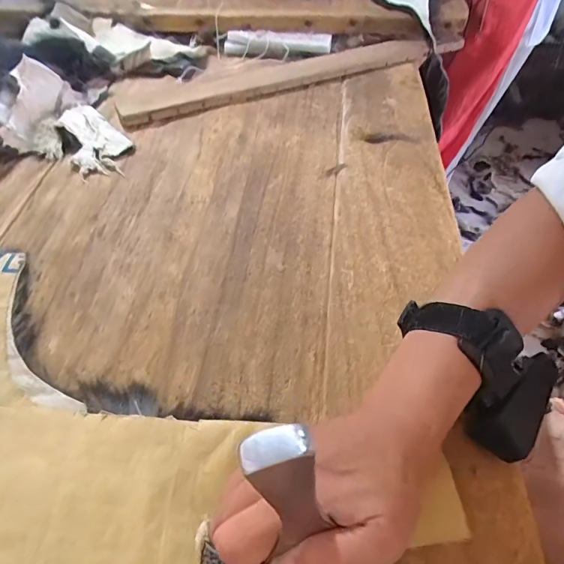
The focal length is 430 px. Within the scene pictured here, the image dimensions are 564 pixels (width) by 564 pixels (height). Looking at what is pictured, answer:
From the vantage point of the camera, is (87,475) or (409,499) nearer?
(409,499)

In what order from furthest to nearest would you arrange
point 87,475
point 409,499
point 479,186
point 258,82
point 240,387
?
1. point 479,186
2. point 258,82
3. point 240,387
4. point 87,475
5. point 409,499

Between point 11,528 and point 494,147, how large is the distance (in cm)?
197.8

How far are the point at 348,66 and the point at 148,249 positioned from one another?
376 millimetres

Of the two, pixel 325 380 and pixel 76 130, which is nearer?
pixel 325 380

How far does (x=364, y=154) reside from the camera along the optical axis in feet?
1.538

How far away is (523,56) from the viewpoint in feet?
2.908

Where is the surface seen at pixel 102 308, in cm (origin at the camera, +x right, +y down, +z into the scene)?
(-14.5, 2.2, 34.7)

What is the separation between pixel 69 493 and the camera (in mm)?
242

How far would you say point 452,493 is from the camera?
254 mm

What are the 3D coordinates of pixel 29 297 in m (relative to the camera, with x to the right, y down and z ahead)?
(-0.206, 0.013, 0.351)

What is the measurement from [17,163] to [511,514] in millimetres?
545

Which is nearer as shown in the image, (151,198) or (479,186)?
(151,198)

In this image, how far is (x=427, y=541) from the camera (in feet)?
0.795

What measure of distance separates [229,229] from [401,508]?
27.4cm

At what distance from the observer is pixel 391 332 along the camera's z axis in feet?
1.077

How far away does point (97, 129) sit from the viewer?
49.2 cm

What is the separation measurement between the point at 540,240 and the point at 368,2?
1.717 ft

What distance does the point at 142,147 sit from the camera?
19.06 inches

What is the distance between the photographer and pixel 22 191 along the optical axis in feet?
1.451

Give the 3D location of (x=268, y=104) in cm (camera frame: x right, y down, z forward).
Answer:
(-1.6, -22.1, 53.5)

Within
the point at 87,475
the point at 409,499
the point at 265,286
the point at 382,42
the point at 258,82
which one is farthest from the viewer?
the point at 382,42

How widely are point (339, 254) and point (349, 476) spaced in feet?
0.719
